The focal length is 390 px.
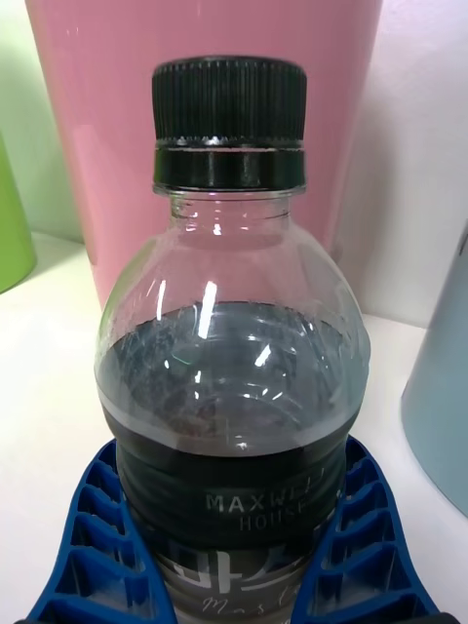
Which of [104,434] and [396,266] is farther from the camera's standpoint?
[396,266]

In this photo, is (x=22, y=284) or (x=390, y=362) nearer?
(x=390, y=362)

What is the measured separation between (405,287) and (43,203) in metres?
0.389

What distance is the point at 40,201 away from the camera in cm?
43.3

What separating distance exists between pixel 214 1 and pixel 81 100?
0.063 metres

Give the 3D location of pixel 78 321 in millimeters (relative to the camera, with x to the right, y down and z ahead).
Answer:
(-126, 5, 318)

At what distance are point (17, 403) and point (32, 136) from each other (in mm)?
286

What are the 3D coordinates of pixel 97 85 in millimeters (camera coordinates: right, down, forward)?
(-50, -86, 142)

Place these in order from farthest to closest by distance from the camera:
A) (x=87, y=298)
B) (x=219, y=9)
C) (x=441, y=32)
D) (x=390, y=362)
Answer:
(x=87, y=298) → (x=390, y=362) → (x=441, y=32) → (x=219, y=9)

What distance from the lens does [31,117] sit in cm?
37.5

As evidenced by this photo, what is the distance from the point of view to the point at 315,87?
0.146 m

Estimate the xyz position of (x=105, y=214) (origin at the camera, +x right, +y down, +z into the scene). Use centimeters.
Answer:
(-5.8, -4.7, 17.8)

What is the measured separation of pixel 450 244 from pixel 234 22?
225 millimetres

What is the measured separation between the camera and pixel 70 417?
0.236 metres

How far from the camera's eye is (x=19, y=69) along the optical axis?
0.351m

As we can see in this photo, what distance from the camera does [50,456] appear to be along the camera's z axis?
0.213 metres

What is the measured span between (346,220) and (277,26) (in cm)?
18.9

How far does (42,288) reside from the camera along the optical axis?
14.16 inches

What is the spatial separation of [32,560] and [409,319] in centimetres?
30.2

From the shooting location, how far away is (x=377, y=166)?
269mm

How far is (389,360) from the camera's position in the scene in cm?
28.6

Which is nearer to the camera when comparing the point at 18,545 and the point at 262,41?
the point at 262,41

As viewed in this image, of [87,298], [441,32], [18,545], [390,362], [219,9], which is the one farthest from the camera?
[87,298]
